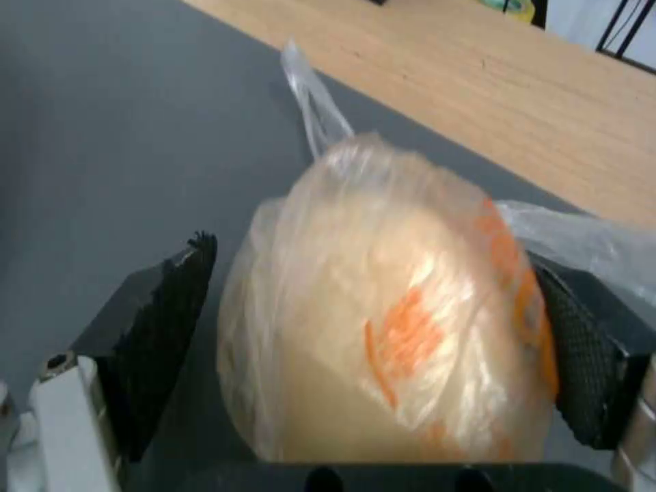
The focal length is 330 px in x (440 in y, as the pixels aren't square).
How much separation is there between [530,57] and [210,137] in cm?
29.4

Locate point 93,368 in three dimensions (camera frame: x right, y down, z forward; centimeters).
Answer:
(-4.9, 2.0, 6.9)

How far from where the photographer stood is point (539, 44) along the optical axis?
1.086ft

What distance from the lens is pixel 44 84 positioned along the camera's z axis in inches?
6.68

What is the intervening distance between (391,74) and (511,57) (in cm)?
13.8

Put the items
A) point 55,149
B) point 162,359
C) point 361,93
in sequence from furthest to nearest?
point 361,93
point 55,149
point 162,359

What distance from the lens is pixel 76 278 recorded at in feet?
0.382

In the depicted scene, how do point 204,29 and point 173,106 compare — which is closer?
point 173,106

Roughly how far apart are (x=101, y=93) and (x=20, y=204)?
0.212 feet

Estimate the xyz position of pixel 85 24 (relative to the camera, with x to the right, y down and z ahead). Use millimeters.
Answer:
(-152, -102, 207)

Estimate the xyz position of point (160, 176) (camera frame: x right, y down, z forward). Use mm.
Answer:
(-75, -22, 149)

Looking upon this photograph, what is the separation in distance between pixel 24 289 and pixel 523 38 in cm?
40.9

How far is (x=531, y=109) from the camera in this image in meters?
0.245

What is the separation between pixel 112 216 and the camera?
0.435 ft

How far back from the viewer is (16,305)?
0.108 meters

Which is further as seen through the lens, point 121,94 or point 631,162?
point 631,162

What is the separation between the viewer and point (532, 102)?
0.253m

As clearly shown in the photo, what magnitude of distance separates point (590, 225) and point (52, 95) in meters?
0.278

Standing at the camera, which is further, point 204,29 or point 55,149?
point 204,29

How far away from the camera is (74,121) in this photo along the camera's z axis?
0.521 ft

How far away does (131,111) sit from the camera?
0.169 m

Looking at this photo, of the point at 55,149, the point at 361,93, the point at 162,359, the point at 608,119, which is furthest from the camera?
the point at 608,119
